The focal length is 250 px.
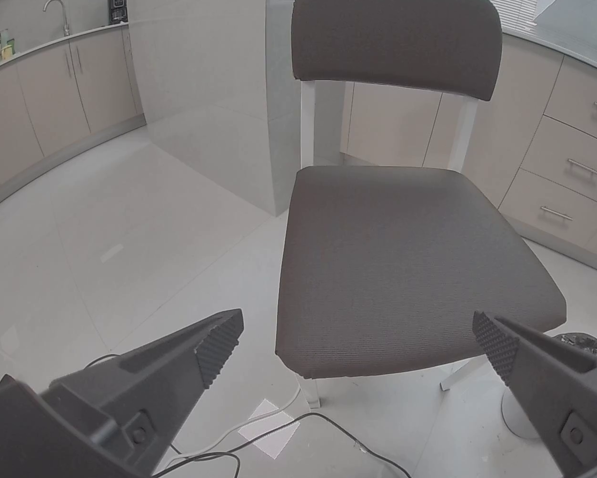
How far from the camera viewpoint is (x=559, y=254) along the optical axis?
750 mm

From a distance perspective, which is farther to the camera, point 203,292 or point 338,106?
point 338,106

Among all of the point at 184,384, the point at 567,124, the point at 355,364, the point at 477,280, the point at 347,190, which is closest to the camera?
the point at 184,384

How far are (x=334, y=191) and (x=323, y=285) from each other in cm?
18.3

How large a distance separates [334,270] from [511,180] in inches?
35.88

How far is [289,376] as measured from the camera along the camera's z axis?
60.0 cm

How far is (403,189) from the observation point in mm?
395

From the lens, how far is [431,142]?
2.744 ft

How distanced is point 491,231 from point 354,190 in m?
0.235

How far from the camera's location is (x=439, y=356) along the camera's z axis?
209mm

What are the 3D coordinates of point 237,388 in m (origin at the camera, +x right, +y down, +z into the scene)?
(-0.162, 0.370, 0.585)

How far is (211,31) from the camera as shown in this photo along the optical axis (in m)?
0.627

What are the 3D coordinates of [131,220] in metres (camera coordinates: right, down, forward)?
(-0.736, -0.052, 1.011)

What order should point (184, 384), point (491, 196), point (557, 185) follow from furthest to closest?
point (491, 196)
point (557, 185)
point (184, 384)

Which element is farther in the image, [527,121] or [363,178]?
[527,121]

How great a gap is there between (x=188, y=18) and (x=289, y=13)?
43.4 centimetres

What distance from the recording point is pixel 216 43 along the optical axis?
2.113 ft

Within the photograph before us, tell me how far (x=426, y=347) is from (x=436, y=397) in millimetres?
489

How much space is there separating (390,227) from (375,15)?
0.333 metres

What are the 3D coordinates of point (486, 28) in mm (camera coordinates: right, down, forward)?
(313, -359, 243)

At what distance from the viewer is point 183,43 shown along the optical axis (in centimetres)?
74.7

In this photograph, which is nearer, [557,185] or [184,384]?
[184,384]

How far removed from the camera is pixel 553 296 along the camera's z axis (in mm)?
213
